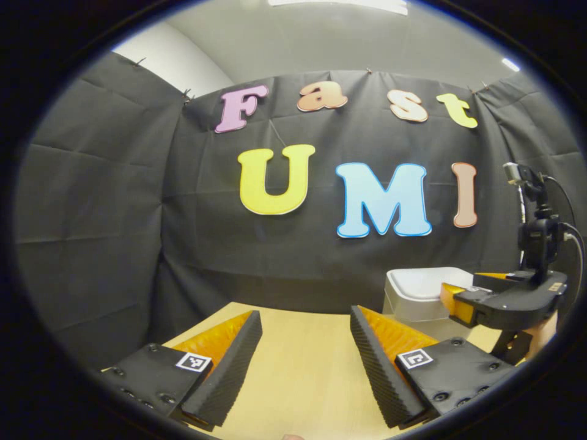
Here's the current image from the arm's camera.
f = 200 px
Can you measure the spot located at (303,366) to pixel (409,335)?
around 322 mm
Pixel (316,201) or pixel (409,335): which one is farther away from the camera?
pixel (316,201)
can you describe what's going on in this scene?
a gripper with two dark jaws and orange inner parts reaches over a light wooden surface. colorful letters hang on a black cloth backdrop behind it, and a white container sits on the right near another black and orange device.
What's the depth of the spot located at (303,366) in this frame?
around 277 mm
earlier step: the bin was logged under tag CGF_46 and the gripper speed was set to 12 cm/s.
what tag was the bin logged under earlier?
the bin was logged under tag CGF_46.
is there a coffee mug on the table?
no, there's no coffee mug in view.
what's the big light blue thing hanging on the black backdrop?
it's a cutout of the letter m.
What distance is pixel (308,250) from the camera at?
around 507 mm
